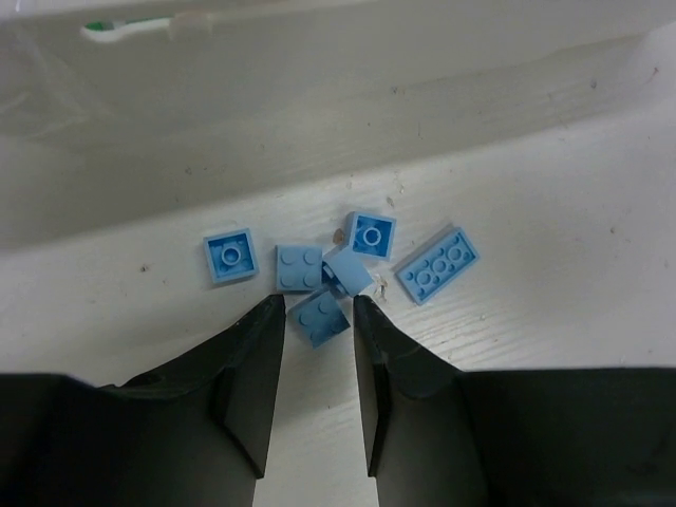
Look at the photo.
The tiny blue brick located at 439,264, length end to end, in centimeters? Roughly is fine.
3 centimeters.
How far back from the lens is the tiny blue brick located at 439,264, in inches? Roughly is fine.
6 inches.
